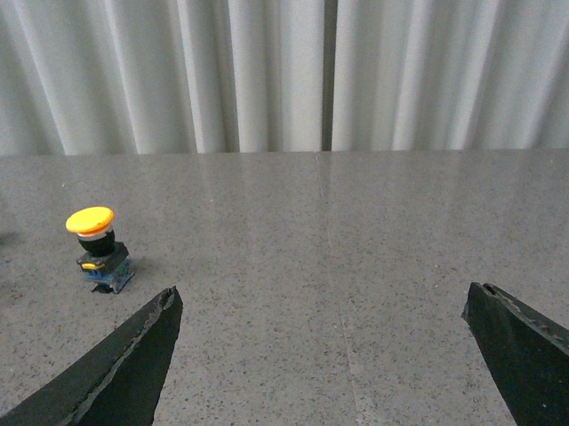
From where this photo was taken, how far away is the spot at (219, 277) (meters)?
Its depth is about 0.356 meters.
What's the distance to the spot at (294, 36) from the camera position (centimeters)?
59.5 centimeters from the camera.
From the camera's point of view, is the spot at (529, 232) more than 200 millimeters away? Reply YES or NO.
YES
